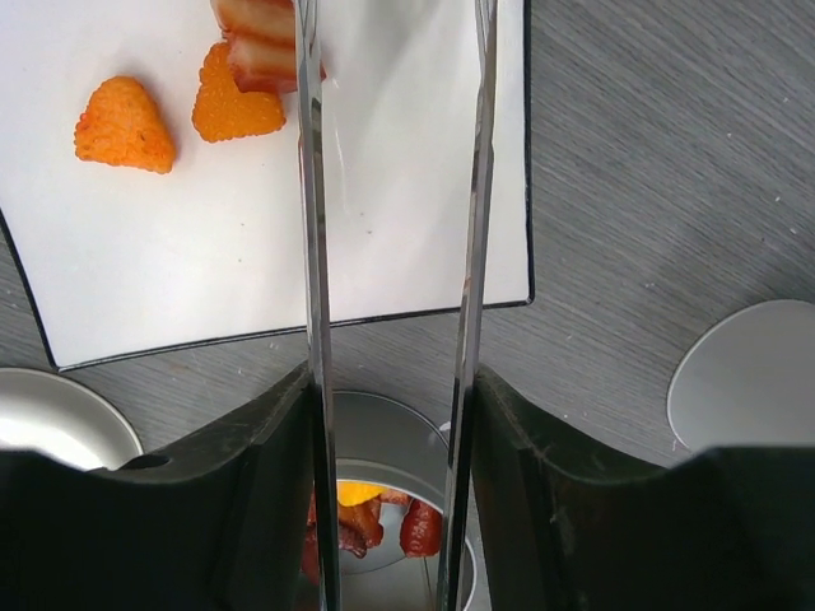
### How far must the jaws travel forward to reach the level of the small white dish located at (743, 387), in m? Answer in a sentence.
The axial distance from the jaws to the small white dish located at (743, 387) is 0.060 m.

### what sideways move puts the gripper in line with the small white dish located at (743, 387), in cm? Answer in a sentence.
Lining my fingers up with the small white dish located at (743, 387) takes a sideways move of 18.9 cm to the right.

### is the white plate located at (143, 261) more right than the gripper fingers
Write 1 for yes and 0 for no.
0

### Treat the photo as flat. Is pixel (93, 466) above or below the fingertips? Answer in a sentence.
In the photo, pixel (93, 466) is below the fingertips.

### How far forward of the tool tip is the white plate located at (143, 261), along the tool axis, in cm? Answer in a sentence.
The white plate located at (143, 261) lies ahead of the gripper tips, along the gripper axis, by 6.9 cm.

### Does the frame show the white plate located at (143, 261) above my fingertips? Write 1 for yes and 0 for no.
1.

